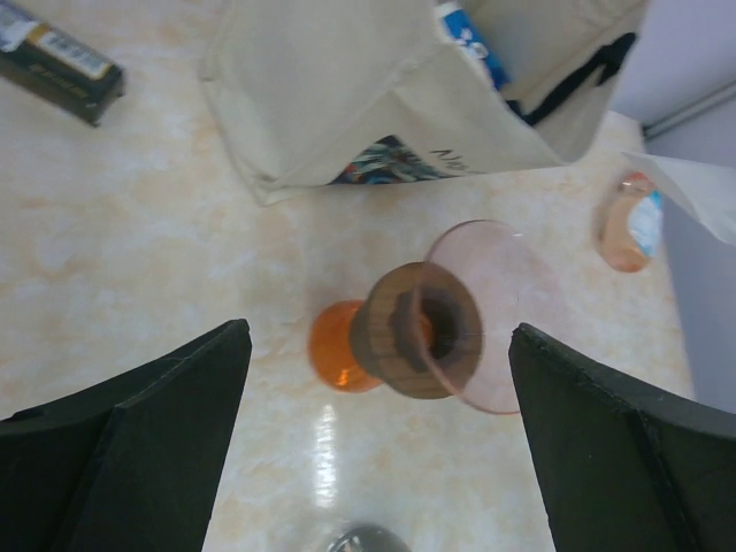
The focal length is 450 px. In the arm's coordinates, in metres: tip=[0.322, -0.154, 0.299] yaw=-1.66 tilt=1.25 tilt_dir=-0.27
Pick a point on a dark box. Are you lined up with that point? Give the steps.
Dark box: pixel (58, 63)
Where the gripper would land, going straight down: (220, 392)
Offset right in the picture ≈ -0.159 m
Offset up in the picture ≈ 0.237 m
Picture right, in the arm's axes = (cos(yaw), sin(yaw)) = (cos(-1.66), sin(-1.66)) = (-0.089, -0.996)
Picture up, in the arm's axes = (-sin(yaw), cos(yaw)) = (0.996, -0.089)
Move = offset right × picture right + offset up × picture up = -0.159 × (-0.089, -0.996) + 0.237 × (0.996, -0.089) = (0.250, 0.137) m
Goal = tip + move = (0.322, -0.154) + (0.250, 0.137) = (0.572, -0.017) m
Distance to move = √(0.250² + 0.137²) = 0.285 m
Lined up (within 0.02 m)? 0.285 ≥ 0.02, so no
